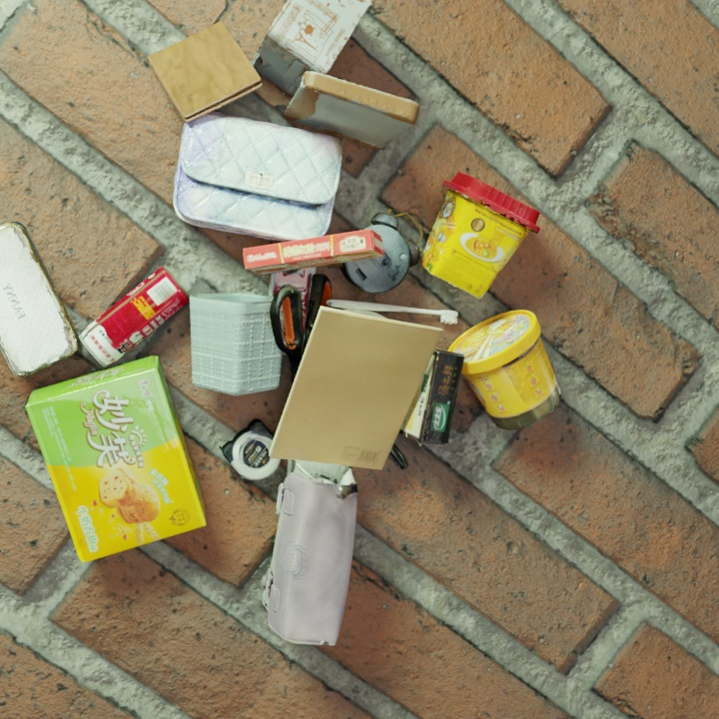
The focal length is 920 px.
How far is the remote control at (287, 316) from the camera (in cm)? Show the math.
Opposite edges: (303, 268), (290, 358)
Physical size parallel to the image plane ≈ 11.3 cm
Size in the image = √((303 − 290)² + (358 − 268)²) = 91 px
Distance = focal length × physical size ÷ size in the image = 920 × 11.3 ÷ 91 = 114.2 cm
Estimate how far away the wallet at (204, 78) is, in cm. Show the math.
Opposite edges: (166, 93), (243, 51)
Physical size parallel to the image plane ≈ 10.1 cm
Size in the image = √((243 − 166)² + (93 − 51)²) = 88 px
Distance = focal length × physical size ÷ size in the image = 920 × 10.1 ÷ 88 = 105.6 cm
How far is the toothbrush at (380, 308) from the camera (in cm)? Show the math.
Opposite edges: (327, 305), (458, 317)
Physical size parallel to the image plane ≈ 16.4 cm
Size in the image = √((458 − 327)² + (317 − 305)²) = 132 px
Distance = focal length × physical size ÷ size in the image = 920 × 16.4 ÷ 132 = 114.3 cm
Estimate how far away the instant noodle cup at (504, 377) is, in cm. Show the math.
Opposite edges: (486, 319), (537, 421)
Physical size parallel to the image plane ≈ 14.4 cm
Size in the image = √((537 − 486)² + (421 − 319)²) = 114 px
Distance = focal length × physical size ÷ size in the image = 920 × 14.4 ÷ 114 = 116.2 cm
